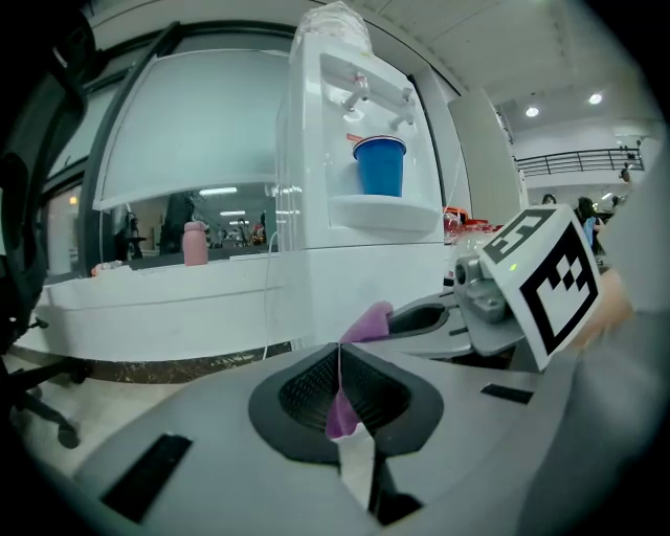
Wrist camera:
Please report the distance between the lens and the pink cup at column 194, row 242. 15.3 in.
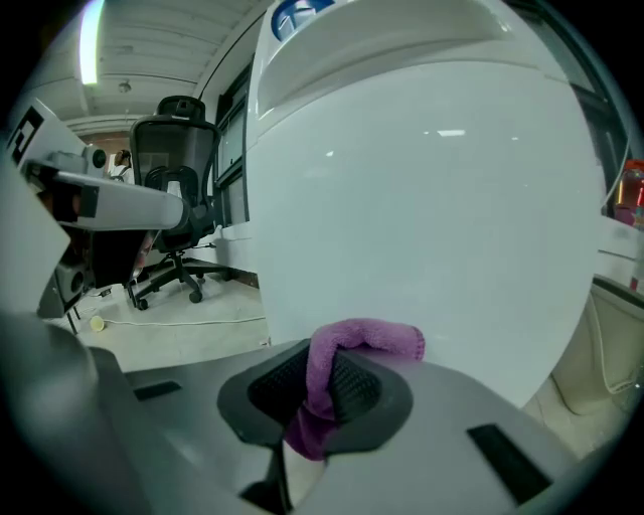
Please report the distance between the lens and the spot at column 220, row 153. 59.0 in.
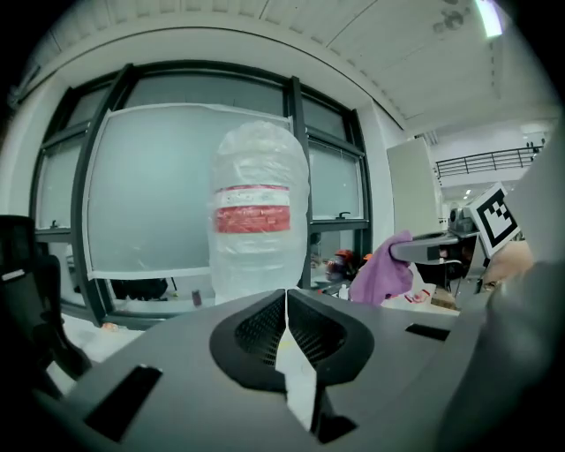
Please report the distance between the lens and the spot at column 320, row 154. 45.0 in.
